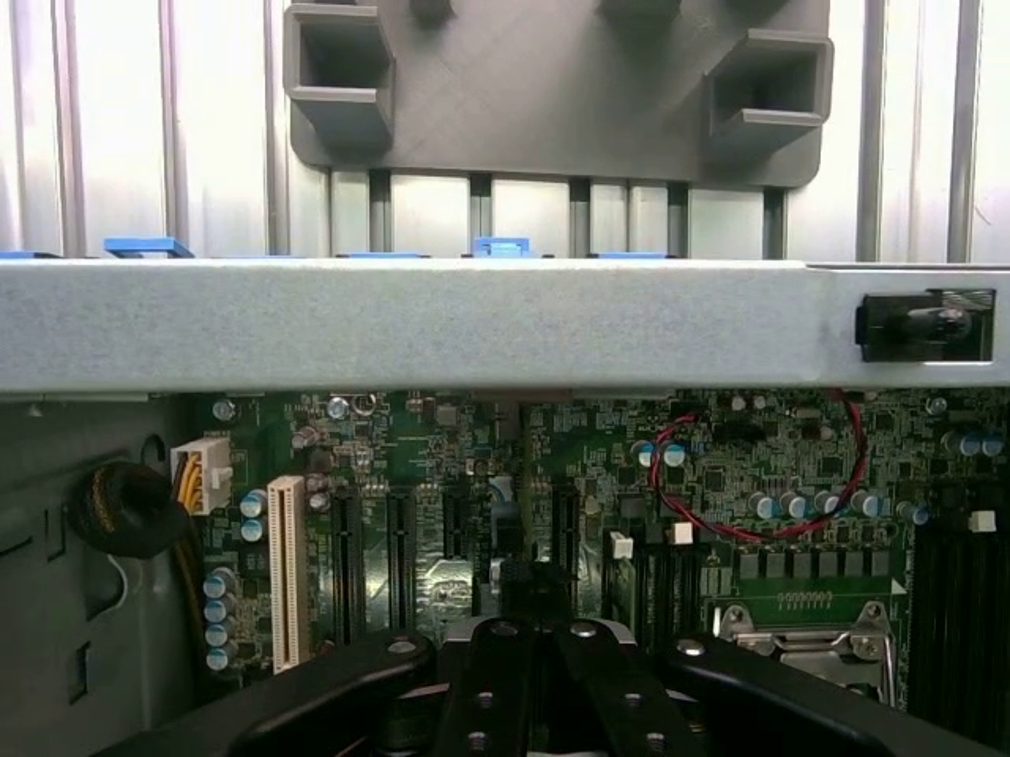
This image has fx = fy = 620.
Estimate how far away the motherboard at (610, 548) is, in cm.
23.8
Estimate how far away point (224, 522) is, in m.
0.229
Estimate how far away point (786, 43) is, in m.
0.207
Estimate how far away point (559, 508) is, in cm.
23.4
